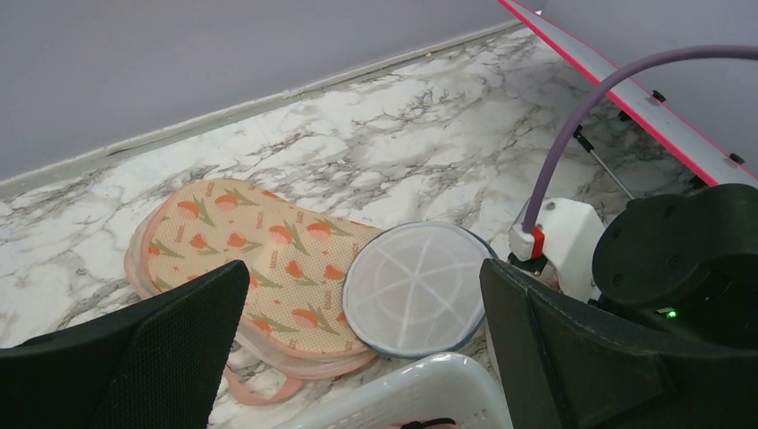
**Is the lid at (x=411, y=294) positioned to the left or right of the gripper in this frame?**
Right

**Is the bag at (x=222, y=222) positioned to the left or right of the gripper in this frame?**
Left

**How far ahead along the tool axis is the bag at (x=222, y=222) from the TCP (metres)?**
About 0.21 m

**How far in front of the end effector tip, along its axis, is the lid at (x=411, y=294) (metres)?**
About 0.10 m

